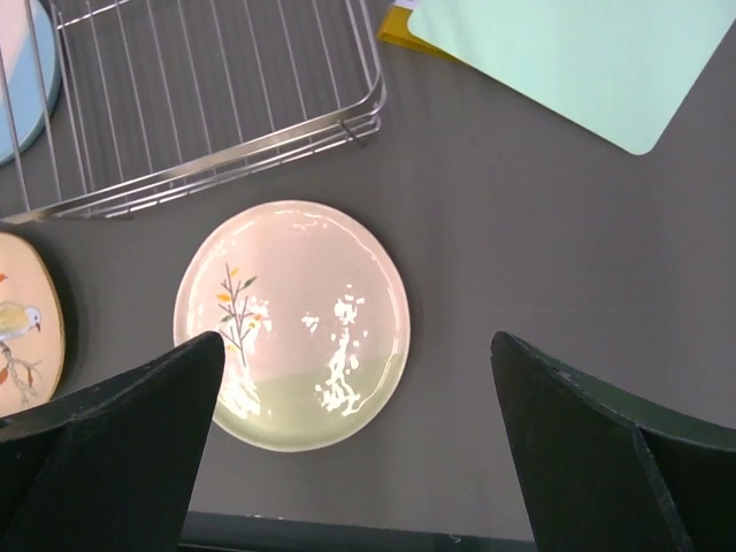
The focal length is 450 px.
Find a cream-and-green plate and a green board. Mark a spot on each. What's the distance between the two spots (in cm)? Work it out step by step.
Cream-and-green plate: pixel (291, 324), depth ~ 38.5 cm
Green board: pixel (565, 59), depth ~ 35.2 cm
Offset across the image ~ 30.7 cm
Depth offset = 38.5 - 35.2 = 3.3 cm
Straight-line distance = sqrt(offset across the image**2 + depth offset**2) = sqrt(30.7**2 + 3.3**2) = 30.9 cm
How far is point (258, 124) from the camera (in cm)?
40.7
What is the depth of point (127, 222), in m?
0.430
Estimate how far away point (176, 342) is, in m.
0.402
